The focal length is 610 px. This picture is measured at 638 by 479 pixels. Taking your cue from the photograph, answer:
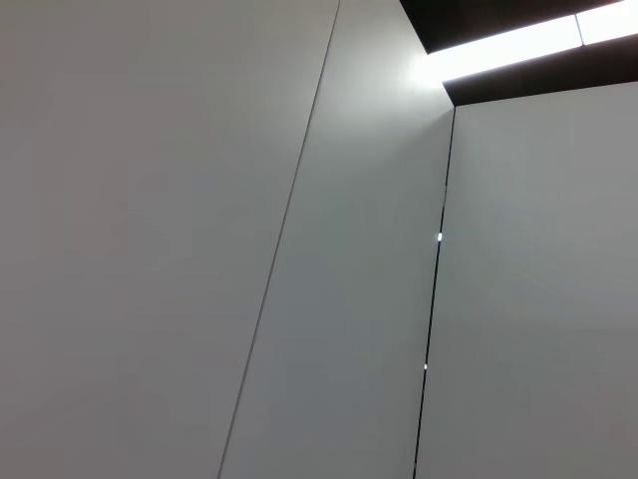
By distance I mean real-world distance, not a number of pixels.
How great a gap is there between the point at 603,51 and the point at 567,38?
0.185 m

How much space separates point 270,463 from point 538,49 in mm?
2568

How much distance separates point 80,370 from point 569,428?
68.2 centimetres

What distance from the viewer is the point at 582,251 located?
92.9 centimetres

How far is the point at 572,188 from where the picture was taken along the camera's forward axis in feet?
3.239

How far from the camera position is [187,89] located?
0.483 m

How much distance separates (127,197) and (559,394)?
0.682 meters

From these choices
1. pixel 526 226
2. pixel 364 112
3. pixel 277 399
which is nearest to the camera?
pixel 277 399

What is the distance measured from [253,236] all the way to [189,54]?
0.166 m

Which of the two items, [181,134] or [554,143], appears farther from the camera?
[554,143]

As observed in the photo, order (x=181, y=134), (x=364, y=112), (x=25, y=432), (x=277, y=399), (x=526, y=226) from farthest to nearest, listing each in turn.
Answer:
(x=526, y=226), (x=364, y=112), (x=277, y=399), (x=181, y=134), (x=25, y=432)

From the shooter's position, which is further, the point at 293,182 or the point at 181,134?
the point at 293,182

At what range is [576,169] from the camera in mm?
1000

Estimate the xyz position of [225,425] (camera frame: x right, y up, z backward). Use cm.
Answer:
(-7.3, -15.5, -51.4)

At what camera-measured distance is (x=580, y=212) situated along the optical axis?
96.1cm

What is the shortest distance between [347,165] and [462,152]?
47.2cm

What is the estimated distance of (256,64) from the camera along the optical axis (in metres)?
0.567

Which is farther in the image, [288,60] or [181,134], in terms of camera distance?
[288,60]

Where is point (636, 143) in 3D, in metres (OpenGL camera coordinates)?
(0.511, 0.156, -0.968)

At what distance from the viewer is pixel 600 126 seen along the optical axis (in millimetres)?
1014

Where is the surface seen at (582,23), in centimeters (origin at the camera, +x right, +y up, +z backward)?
(110.6, 89.6, -251.1)

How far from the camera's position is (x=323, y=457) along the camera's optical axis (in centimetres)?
66.1

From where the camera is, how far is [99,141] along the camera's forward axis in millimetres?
406
